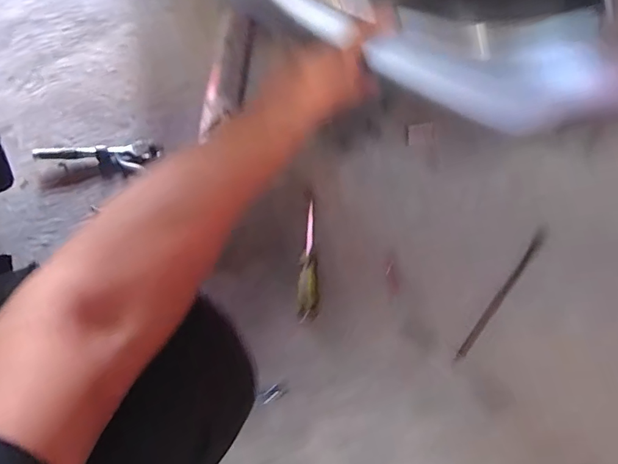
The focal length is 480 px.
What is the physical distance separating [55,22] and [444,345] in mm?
907

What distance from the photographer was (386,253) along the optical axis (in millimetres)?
761

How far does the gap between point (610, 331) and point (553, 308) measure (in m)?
0.089

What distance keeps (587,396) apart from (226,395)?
0.544 metres

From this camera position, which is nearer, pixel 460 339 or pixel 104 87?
pixel 460 339

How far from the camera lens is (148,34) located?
911mm

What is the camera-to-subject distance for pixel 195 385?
38.9cm

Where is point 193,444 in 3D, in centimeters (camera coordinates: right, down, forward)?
(-8.8, 16.2, 36.2)

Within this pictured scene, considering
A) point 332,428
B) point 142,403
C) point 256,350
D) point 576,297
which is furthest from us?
point 576,297

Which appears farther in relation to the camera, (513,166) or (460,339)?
(513,166)

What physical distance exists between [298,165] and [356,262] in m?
0.191

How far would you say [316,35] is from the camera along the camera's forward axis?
455mm

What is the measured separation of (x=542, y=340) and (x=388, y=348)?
0.848 feet

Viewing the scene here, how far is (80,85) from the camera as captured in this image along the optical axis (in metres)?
0.854

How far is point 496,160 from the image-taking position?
72.7cm

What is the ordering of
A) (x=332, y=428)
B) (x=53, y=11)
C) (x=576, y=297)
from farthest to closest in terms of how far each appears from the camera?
(x=53, y=11)
(x=576, y=297)
(x=332, y=428)

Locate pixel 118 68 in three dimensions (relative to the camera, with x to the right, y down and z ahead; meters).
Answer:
(-0.349, -0.299, 0.873)

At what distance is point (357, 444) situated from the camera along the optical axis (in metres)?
0.648

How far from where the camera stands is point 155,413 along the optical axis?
375 millimetres

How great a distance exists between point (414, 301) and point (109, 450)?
481 mm

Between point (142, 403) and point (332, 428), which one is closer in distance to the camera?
point (142, 403)

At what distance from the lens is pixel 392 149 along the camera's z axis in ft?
2.905

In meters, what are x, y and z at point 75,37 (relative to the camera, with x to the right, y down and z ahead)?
(-0.439, -0.366, 0.898)
